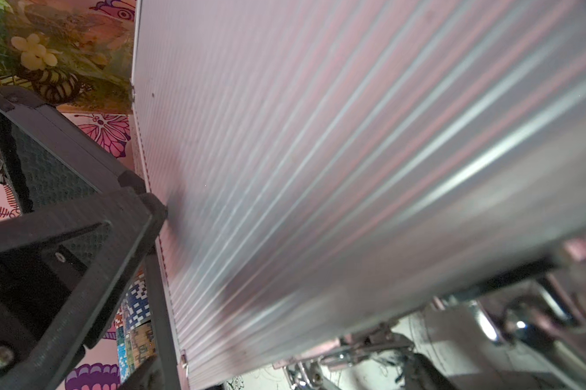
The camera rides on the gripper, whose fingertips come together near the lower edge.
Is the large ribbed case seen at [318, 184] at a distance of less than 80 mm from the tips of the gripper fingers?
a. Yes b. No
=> a. Yes
